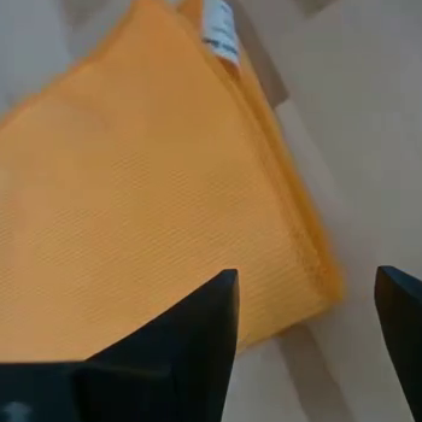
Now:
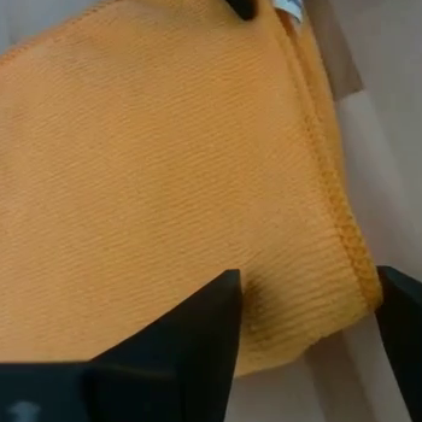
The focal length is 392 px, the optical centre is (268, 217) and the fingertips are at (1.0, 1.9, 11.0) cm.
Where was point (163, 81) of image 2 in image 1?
[138, 125]
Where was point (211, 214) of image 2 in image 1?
[187, 229]
